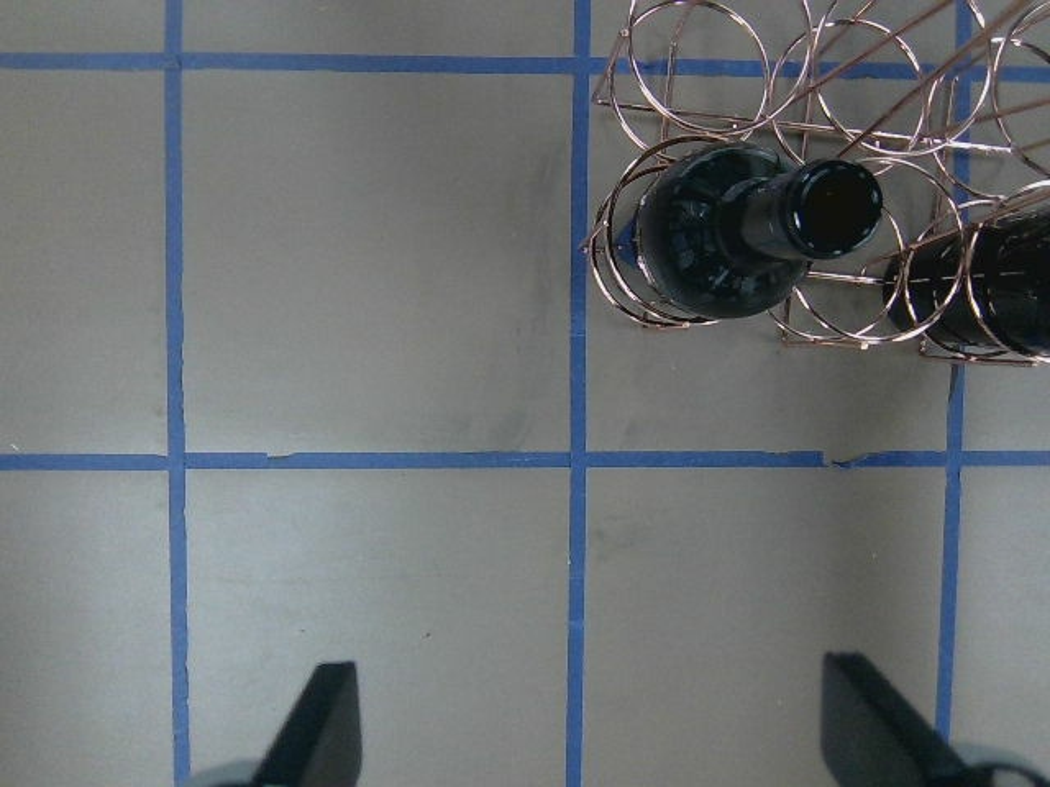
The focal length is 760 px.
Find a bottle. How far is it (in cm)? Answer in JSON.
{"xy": [727, 230], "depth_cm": 27.2}
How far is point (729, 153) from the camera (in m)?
0.300
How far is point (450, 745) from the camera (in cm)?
47.6
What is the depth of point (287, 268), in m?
0.456
